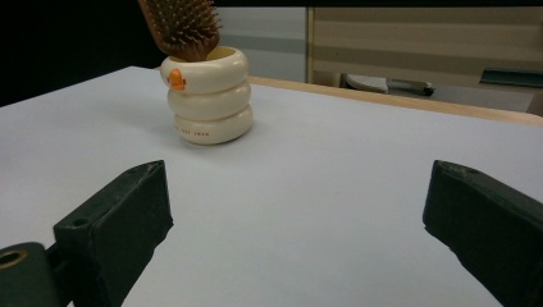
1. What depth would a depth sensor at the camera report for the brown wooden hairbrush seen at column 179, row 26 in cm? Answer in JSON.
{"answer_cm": 31.3}
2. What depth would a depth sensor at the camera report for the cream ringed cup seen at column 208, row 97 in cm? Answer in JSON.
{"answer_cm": 30.8}
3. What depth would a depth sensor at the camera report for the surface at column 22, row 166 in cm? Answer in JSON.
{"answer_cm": 32.2}
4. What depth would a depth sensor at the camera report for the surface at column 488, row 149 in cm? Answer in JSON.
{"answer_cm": 30.2}
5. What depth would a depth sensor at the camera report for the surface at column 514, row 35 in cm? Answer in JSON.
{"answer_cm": 105.5}
